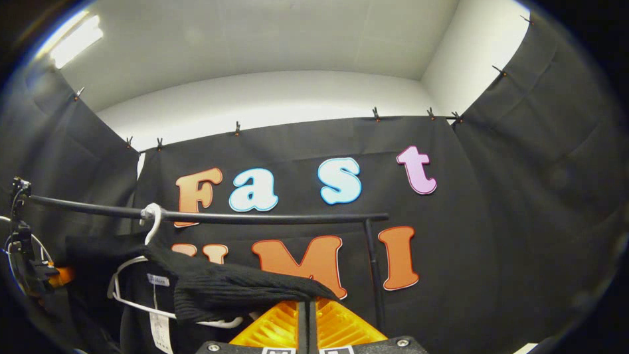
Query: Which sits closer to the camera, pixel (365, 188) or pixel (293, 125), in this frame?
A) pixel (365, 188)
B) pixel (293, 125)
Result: A
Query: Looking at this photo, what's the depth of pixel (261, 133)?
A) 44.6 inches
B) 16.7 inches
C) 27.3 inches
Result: A
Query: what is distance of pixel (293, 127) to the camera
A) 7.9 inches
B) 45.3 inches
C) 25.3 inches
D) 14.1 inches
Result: B
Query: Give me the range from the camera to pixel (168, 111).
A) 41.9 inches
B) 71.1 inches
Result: B
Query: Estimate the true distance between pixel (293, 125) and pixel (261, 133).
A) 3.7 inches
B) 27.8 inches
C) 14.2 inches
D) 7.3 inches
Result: D
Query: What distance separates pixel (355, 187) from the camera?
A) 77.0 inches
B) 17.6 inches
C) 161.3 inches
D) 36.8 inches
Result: D
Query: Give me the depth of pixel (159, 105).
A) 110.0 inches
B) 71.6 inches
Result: B
